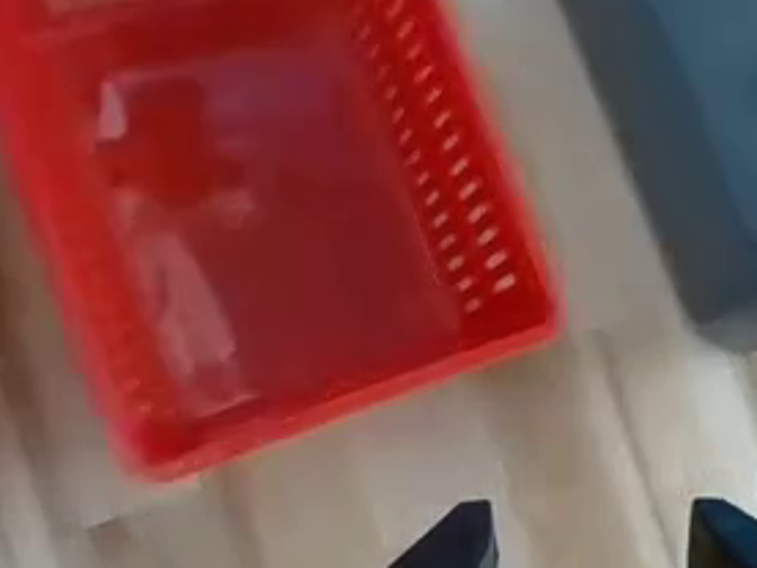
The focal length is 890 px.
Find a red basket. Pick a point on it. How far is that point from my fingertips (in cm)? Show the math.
Where the fingertips would meet: pixel (601, 540), depth ≈ 10.9 cm
Red basket: pixel (256, 152), depth ≈ 27.8 cm
Ahead = object depth − fingertip depth = 27.8 − 10.9 = 16.9 cm
Right of the fingertips ≈ -9.1 cm
Down from the fingertips ≈ -9.2 cm
Total distance = √(ahead² + right² + down²) = √(16.9² + (-9.1)² + (-9.2)²) = 21.3 cm
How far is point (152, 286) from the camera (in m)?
0.265
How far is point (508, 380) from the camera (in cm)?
29.5
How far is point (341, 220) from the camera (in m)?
0.282
